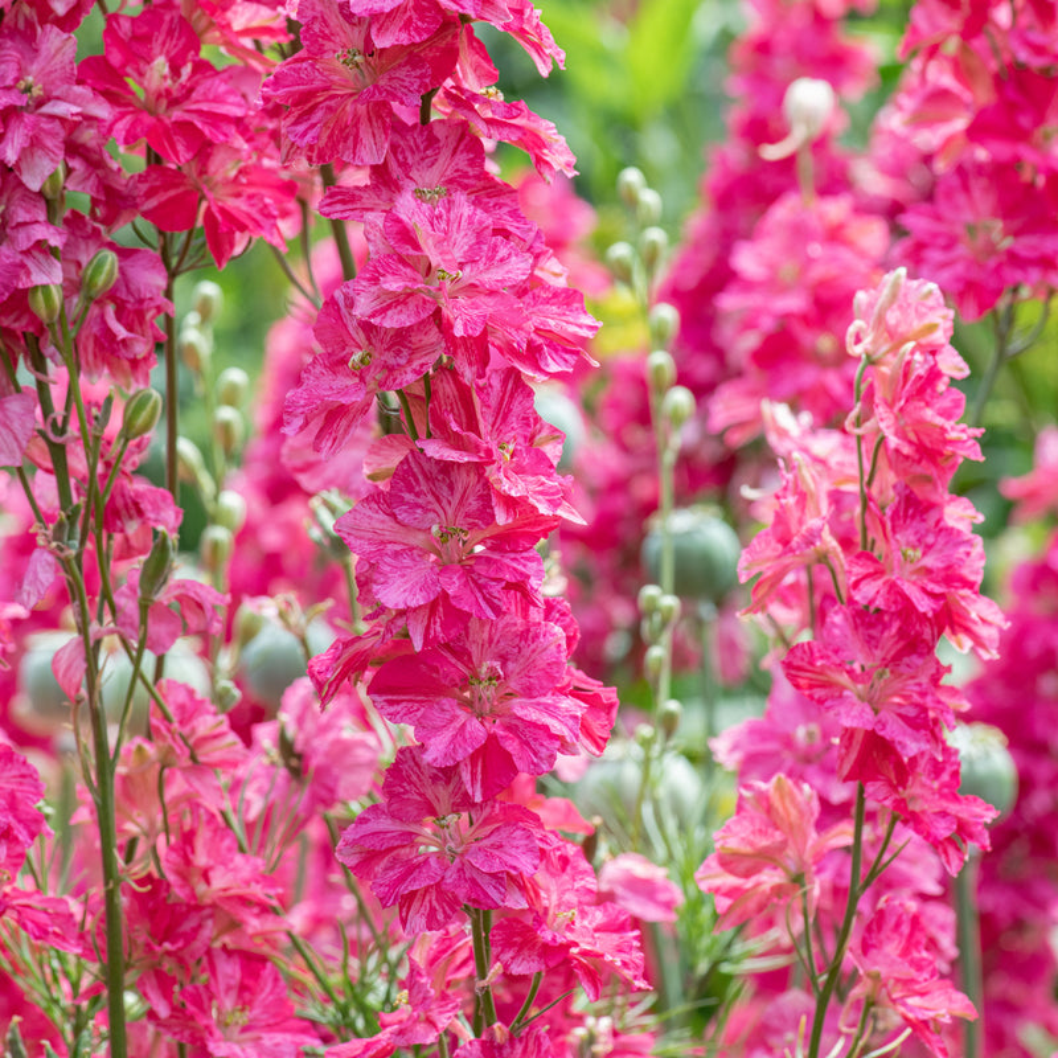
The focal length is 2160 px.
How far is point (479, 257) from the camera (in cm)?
39.8
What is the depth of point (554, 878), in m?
0.421
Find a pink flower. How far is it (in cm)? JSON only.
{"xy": [441, 847], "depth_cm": 40.7}
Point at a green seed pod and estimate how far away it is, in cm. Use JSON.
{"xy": [697, 554], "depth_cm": 65.7}
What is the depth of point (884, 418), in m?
0.436
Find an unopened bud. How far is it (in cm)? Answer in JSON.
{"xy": [156, 566], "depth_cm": 44.3}
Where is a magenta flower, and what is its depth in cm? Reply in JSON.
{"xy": [486, 701], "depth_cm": 40.4}
